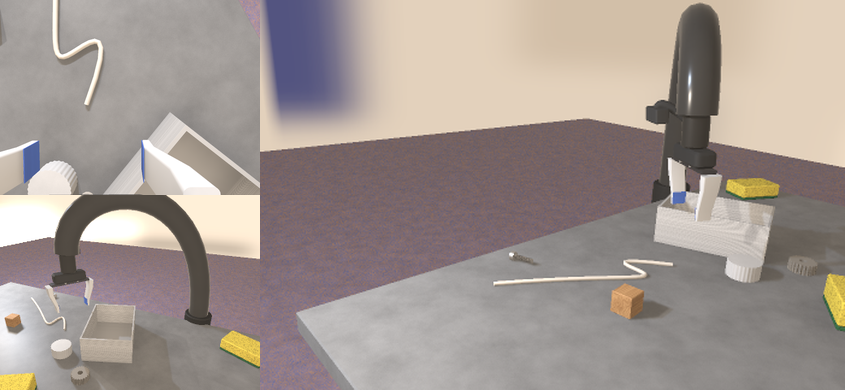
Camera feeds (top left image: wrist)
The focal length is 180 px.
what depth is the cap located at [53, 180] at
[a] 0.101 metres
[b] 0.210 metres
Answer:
b
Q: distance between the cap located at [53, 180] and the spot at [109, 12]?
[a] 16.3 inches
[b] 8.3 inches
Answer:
b
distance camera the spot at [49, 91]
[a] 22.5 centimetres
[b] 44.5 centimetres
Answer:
a
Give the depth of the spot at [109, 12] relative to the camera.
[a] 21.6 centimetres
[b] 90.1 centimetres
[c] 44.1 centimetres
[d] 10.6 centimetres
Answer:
a
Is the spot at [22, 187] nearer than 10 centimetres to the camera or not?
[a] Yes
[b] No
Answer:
b
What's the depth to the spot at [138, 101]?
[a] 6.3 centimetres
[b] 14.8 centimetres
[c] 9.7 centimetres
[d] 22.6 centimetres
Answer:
d
